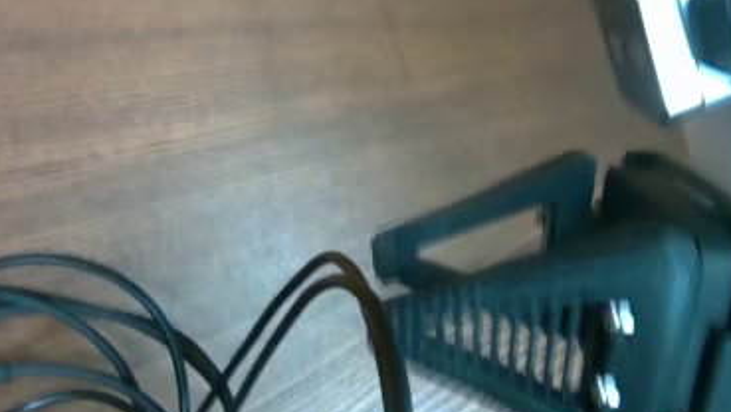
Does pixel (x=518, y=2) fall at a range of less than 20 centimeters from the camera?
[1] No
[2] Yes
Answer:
[1]
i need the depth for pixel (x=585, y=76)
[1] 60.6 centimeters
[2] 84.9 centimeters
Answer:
[1]
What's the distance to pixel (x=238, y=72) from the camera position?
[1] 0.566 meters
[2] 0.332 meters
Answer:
[2]
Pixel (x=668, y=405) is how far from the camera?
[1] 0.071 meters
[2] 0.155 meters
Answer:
[2]
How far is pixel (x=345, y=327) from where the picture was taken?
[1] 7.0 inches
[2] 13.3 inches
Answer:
[2]
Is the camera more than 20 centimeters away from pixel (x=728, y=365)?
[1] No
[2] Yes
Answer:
[1]
